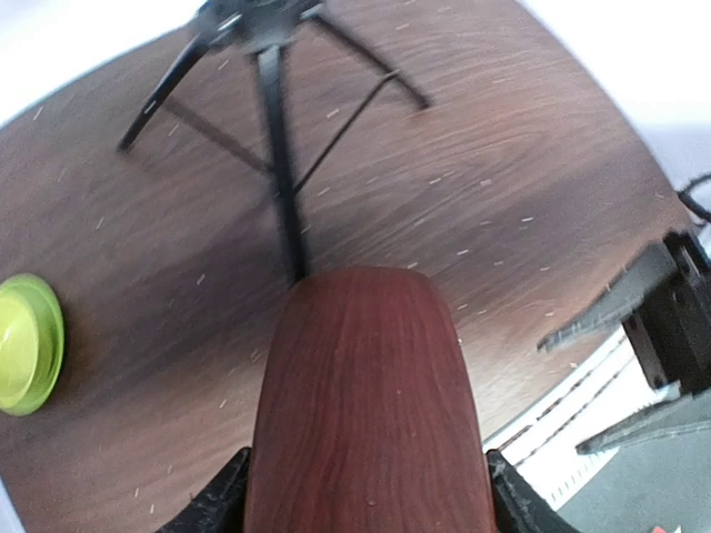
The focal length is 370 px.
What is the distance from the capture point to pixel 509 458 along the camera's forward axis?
34.9 cm

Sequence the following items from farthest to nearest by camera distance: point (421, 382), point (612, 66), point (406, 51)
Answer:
1. point (612, 66)
2. point (406, 51)
3. point (421, 382)

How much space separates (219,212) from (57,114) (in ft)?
1.119

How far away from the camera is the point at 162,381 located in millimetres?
326

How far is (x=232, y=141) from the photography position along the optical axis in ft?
1.329

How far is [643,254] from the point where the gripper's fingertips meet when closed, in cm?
15.7

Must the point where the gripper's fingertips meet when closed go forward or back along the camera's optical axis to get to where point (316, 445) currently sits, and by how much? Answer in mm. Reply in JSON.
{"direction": "back", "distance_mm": 19}

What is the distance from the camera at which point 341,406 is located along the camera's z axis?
84mm

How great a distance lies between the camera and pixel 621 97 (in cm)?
54.2

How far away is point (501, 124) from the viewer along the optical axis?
466 millimetres

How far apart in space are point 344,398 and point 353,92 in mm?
449

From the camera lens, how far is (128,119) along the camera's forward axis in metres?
0.396

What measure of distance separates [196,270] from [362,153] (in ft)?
0.748

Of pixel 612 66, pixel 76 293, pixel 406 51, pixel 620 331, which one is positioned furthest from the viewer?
pixel 612 66

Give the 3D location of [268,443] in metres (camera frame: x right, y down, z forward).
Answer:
(-0.022, 0.037, 0.076)

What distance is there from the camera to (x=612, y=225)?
0.450 m

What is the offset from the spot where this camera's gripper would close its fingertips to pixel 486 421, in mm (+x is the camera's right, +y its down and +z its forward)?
(125, 97, 265)

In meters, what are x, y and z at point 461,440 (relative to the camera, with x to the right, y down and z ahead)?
(0.022, 0.036, 0.077)

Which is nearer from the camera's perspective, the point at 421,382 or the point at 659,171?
the point at 421,382

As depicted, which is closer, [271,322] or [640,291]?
[640,291]

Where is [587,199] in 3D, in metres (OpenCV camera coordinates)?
(0.311, -0.110, 0.454)

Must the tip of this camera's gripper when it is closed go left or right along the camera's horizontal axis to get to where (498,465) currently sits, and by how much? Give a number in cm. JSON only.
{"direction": "right", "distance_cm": 3.2}

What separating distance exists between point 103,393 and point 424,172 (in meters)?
0.435

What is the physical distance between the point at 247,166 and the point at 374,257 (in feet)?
0.587

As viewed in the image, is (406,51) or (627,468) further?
(406,51)

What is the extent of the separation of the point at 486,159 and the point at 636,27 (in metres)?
0.463

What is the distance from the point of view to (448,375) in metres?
0.094
